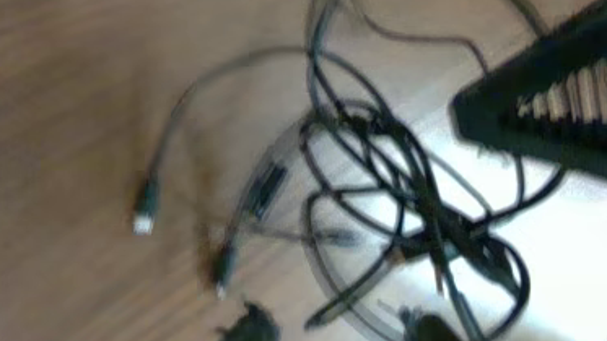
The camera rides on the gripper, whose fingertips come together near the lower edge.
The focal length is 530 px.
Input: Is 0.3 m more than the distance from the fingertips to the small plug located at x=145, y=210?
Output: Yes
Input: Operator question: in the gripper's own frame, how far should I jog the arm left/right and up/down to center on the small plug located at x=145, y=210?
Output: 0.113 m left, then 0.083 m down
